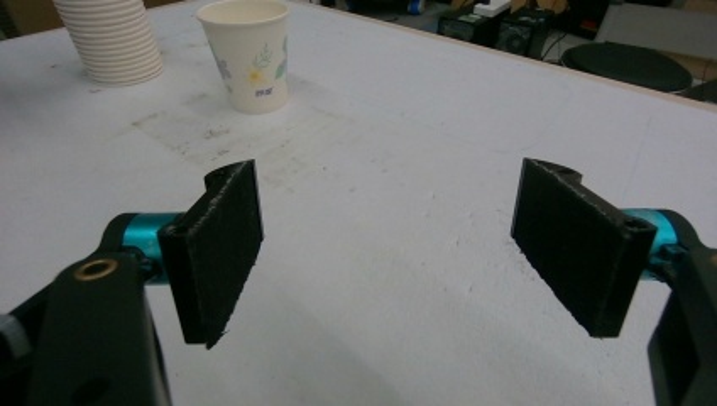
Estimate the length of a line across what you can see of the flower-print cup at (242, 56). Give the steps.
Actual size ≈ 5.7 cm
Edge pixels: (215, 56), (286, 56)
Size in pixels = 286 − 215 = 71 px
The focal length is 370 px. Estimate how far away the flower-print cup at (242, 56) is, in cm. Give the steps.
Distance from the camera = focal length × actual size / size in pixels = 370 × 5.7 / 71 = 29.7 cm
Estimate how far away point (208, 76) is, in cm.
39.0
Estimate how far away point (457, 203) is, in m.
0.246
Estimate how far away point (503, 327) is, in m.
0.180
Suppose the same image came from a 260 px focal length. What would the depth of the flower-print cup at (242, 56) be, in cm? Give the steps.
Distance from the camera = focal length × actual size / size in pixels = 260 × 5.7 / 71 = 20.9 cm
